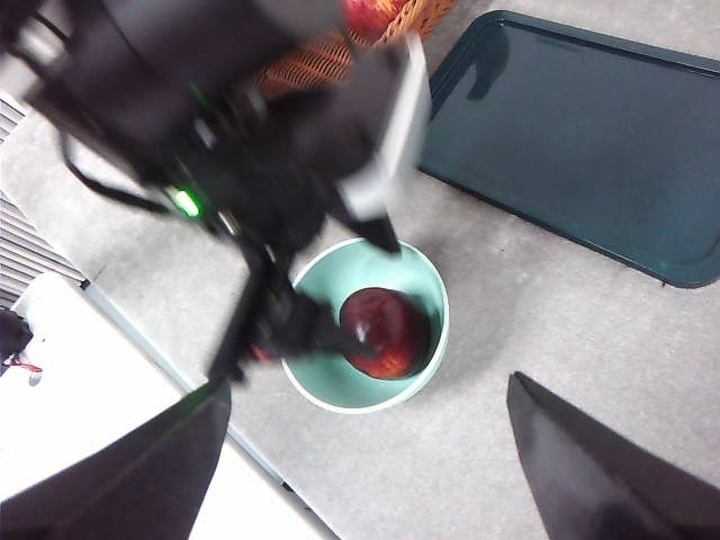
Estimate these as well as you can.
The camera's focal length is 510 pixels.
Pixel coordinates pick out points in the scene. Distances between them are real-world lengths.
- Tell me the distance between point <640, 370> and point <354, 353>. Roughly is fine. Spell it out.
- seven inches
- Tell me the distance between point <44, 104> and point <307, 224>. Roughly is fine. Spell it out.
- four inches
- Tell me the distance between point <474, 465> and point <159, 165>. Roughly is fine. Spell it out.
- ten inches
- What is the distance between the camera and point <354, 353>? Roughly is fine. Spell it out.
- twelve inches
- How far back from the lens is point <44, 104>? Roughly is fine. Spell it out.
- seven inches
- Depth estimate for point <159, 165>, please. Roughly is fine. Spell it out.
- eight inches
- Depth ordering question: point <474, 465> in front of point <307, 224> relative to the camera? (yes/no)
- no
- Depth of point <640, 370> from the viewer? Roughly is fine. Spell it out.
- twelve inches
